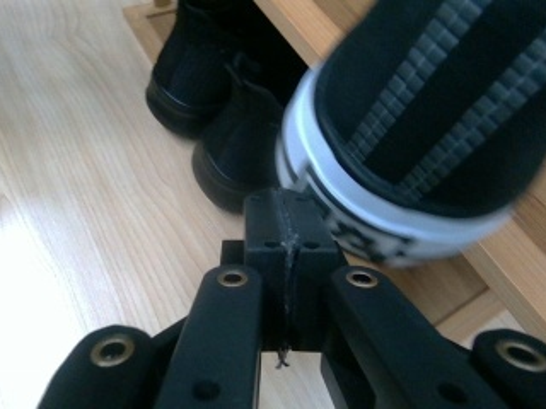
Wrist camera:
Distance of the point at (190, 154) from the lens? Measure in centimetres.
35.1 cm

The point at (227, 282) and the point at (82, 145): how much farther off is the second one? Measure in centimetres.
25.4 cm

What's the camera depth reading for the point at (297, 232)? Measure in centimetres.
9.3 cm

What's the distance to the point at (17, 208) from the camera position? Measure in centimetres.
28.9 cm

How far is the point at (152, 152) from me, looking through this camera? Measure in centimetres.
34.2 cm

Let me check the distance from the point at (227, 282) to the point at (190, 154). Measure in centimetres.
29.1 cm

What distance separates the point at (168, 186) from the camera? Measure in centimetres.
32.9 cm

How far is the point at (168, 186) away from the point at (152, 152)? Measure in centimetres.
4.0 cm

